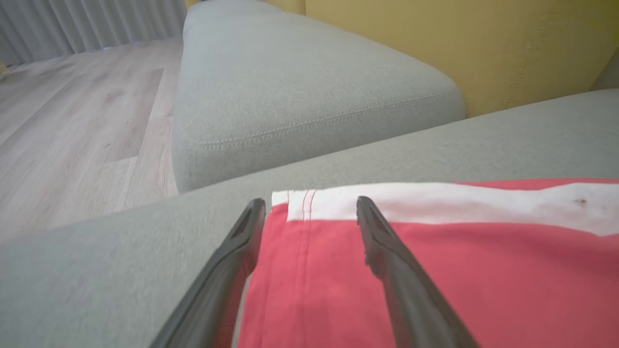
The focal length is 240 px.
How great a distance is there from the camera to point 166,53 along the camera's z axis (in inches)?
81.30

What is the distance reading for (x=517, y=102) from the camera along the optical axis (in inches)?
17.27

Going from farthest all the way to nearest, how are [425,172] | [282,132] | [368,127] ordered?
[368,127] > [282,132] > [425,172]

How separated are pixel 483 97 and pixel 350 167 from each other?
0.431m

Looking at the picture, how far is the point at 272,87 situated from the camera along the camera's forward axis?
0.400 m

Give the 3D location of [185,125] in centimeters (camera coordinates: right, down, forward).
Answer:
(-19.3, -9.2, 36.7)

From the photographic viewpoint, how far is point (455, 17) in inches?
18.39

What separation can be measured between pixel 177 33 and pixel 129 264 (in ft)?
11.175

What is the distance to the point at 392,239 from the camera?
0.261 feet

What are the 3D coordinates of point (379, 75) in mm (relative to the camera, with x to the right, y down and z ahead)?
(128, -199, 427)

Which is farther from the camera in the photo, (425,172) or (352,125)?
(352,125)

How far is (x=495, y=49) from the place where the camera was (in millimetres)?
418

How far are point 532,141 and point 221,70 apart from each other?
0.507 m

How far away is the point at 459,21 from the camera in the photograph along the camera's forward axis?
0.462 metres

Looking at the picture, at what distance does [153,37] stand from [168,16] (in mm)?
294

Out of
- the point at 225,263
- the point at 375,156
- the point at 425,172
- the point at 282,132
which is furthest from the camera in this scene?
the point at 282,132

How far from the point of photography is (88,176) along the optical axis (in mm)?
819

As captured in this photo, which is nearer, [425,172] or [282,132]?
[425,172]

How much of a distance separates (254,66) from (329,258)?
17.36 inches

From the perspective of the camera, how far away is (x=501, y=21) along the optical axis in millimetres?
394

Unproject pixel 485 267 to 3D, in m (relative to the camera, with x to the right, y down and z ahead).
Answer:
(0.105, 0.050, 0.137)

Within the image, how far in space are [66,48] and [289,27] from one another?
10.423 ft

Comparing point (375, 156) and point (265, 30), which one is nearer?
point (375, 156)
